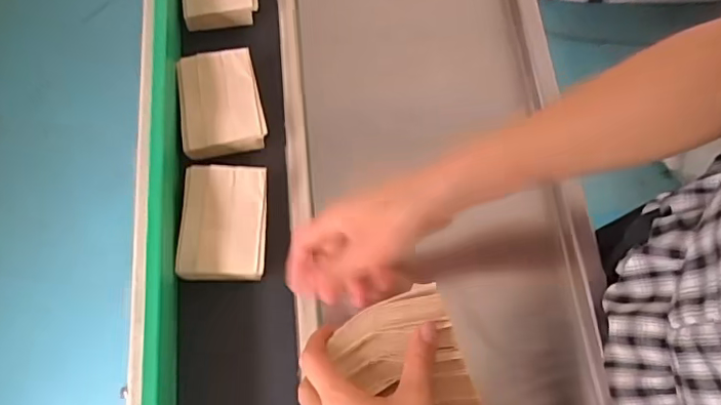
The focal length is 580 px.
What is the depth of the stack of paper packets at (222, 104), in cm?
56.1
